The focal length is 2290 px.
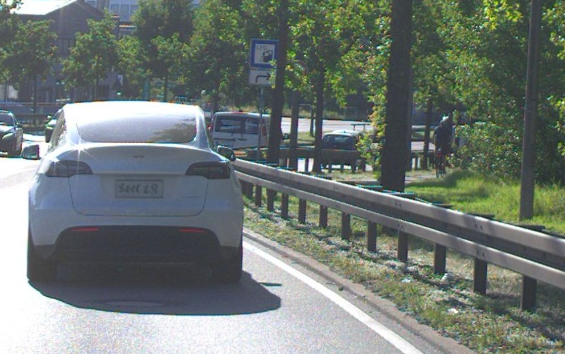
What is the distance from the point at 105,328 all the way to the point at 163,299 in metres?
2.71

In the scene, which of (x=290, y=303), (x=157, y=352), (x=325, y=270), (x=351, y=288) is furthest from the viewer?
(x=325, y=270)

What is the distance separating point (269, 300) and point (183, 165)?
4.53ft

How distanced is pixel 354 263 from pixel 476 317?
19.5 ft

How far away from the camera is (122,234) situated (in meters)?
19.0

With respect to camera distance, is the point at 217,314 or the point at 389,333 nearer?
the point at 389,333

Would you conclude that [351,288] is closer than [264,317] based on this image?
No

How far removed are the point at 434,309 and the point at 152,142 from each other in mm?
3416

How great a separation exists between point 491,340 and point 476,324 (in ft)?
3.24

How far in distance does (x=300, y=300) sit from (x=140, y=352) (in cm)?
444

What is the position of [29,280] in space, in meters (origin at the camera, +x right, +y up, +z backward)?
(-2.22, -0.91, -20.15)

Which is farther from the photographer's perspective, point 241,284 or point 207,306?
point 241,284

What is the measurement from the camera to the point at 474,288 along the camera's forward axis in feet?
62.9

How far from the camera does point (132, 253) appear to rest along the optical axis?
19182 millimetres

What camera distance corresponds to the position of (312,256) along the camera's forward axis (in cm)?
2429

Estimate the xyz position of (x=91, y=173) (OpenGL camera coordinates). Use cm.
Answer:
(-159, 3, -1913)

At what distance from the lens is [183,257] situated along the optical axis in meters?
19.2

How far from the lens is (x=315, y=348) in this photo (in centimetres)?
1484

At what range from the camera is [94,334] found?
15.6m

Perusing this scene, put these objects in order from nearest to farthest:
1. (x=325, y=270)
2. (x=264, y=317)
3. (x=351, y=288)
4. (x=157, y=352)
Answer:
1. (x=157, y=352)
2. (x=264, y=317)
3. (x=351, y=288)
4. (x=325, y=270)

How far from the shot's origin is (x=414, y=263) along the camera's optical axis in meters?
22.0

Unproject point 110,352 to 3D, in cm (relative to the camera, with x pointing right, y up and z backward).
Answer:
(-109, -110, -1453)

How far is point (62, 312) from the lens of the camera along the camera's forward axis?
17.2m
